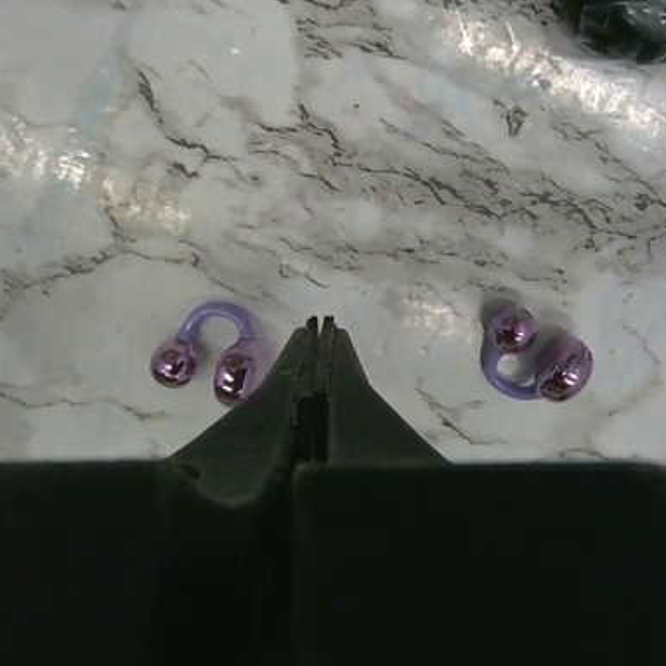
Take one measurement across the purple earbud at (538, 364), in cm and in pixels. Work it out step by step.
Actual size ≈ 2.8 cm
Edges: (485, 336), (581, 387)
Size in the image = sqrt((581 - 485)^2 + (387 - 336)^2) = 109 px
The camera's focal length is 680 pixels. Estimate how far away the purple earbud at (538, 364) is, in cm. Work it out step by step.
Depth = focal length * actual size / size in the image = 680 * 2.8 / 109 = 17.5 cm
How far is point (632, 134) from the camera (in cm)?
17.3
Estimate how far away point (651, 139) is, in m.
0.174
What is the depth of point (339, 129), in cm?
17.0
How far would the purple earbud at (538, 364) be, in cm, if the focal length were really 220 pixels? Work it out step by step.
Depth = focal length * actual size / size in the image = 220 * 2.8 / 109 = 5.7 cm
